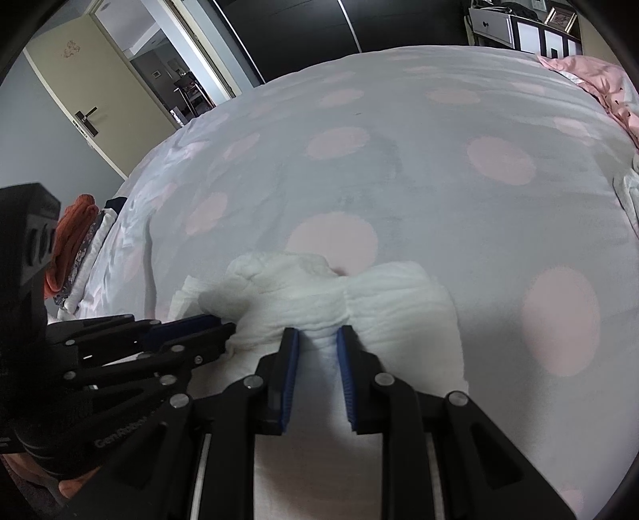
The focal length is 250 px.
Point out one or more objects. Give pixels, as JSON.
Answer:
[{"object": "open door", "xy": [92, 100]}]

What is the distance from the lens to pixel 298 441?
10.9 centimetres

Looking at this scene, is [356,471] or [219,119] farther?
[219,119]

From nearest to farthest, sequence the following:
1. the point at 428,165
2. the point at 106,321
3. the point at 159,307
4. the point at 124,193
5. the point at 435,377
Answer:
1. the point at 435,377
2. the point at 106,321
3. the point at 428,165
4. the point at 159,307
5. the point at 124,193

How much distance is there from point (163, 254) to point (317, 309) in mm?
241

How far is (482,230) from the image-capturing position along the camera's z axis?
136mm

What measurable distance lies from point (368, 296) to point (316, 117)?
29.8cm

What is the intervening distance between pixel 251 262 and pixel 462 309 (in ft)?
0.425

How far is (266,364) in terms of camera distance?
92 millimetres

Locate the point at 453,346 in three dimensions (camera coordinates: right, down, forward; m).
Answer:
(0.061, 0.033, 0.094)

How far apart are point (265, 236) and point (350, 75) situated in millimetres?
411

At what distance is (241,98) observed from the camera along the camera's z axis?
1.887ft

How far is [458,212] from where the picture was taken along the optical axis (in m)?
0.149

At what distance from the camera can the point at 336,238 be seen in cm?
17.7

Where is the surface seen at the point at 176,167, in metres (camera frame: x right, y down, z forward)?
(-0.300, -0.225, 0.434)

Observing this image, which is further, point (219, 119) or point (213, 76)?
point (213, 76)

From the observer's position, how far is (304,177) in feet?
0.756

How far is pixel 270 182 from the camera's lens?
0.248 meters
